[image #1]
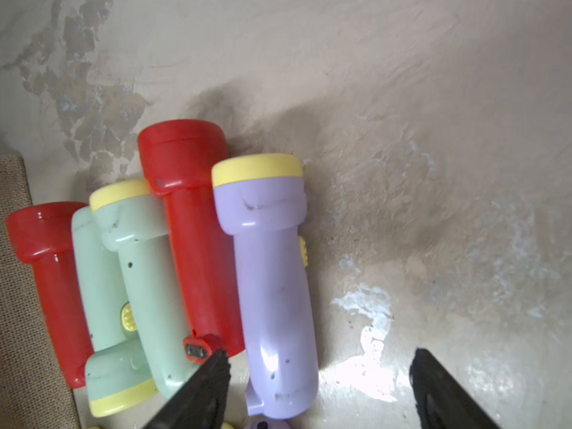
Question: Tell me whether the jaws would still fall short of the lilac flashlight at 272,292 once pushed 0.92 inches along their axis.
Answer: Yes

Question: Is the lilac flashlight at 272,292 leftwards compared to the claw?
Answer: Yes

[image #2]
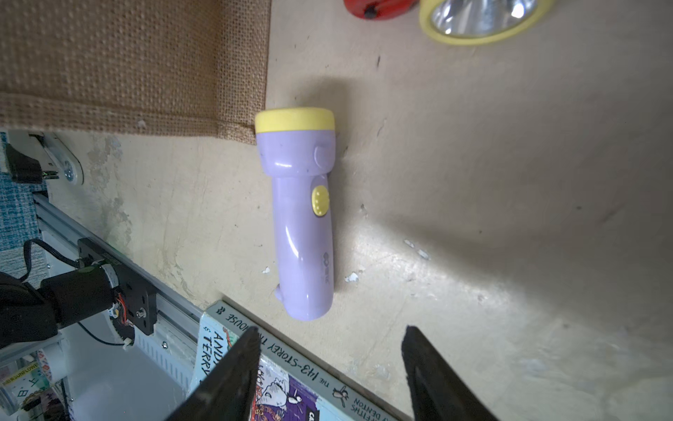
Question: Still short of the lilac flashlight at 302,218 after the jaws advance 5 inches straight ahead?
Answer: No

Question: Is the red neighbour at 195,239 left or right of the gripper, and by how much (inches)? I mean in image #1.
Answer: 2.7 inches left

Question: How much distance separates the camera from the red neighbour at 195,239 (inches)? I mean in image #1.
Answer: 5.5 inches

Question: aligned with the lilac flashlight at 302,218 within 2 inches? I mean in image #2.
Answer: Yes

